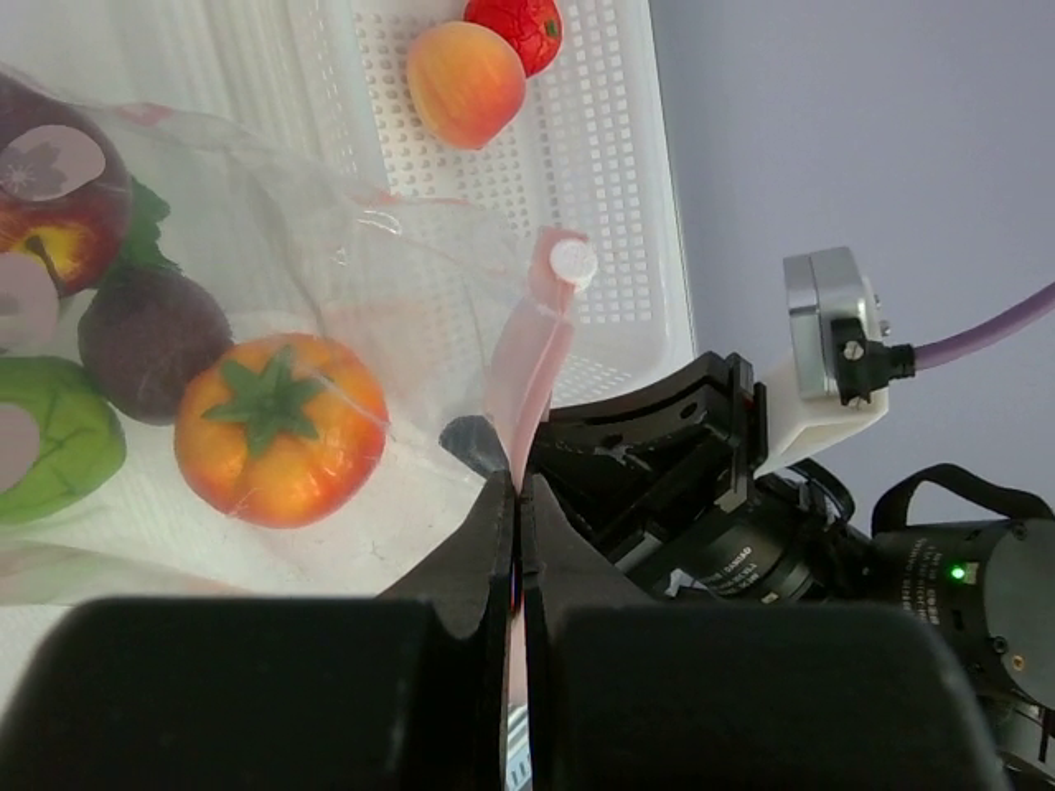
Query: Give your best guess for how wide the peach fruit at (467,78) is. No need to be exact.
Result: ~79 millimeters
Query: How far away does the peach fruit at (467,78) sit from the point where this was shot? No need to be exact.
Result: ~421 millimeters
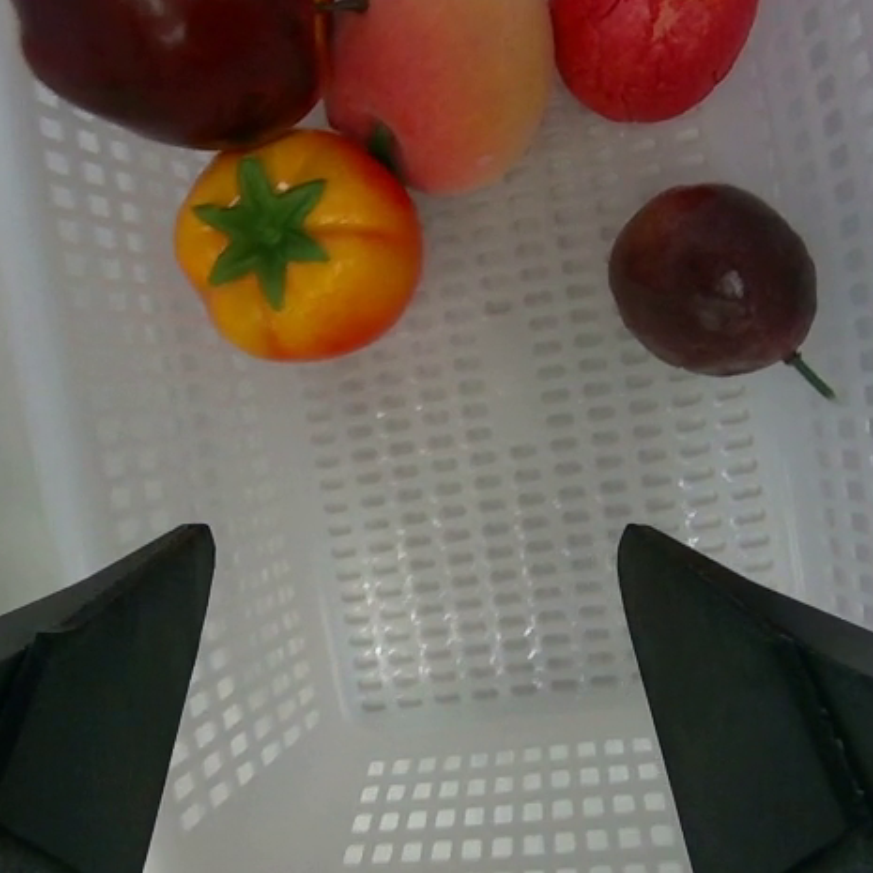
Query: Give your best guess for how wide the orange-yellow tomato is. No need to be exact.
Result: ~76 millimeters
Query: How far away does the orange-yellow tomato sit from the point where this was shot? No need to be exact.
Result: ~225 millimeters
